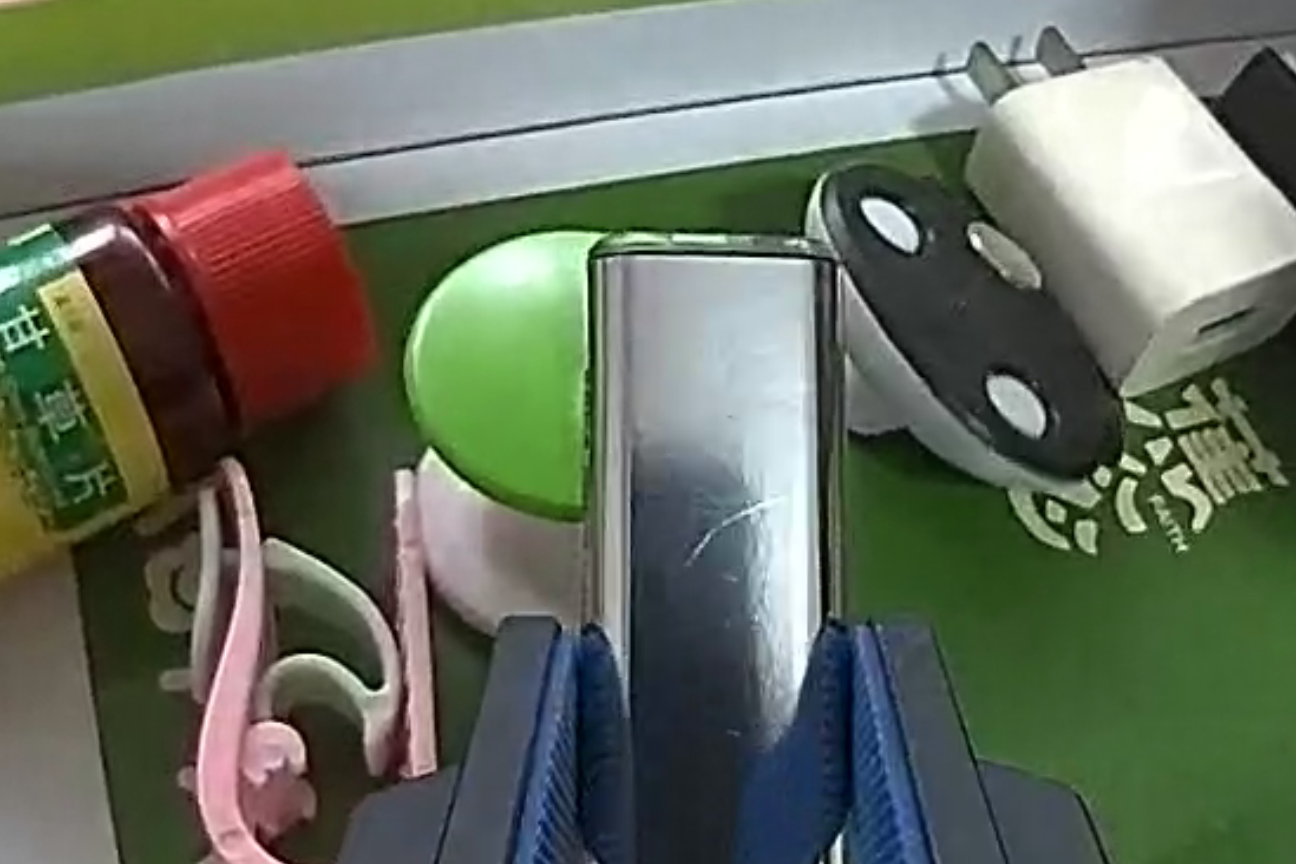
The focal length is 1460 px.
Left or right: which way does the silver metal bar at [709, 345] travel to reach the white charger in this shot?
right
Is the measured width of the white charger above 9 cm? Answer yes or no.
no
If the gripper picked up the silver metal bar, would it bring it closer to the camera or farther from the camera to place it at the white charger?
farther
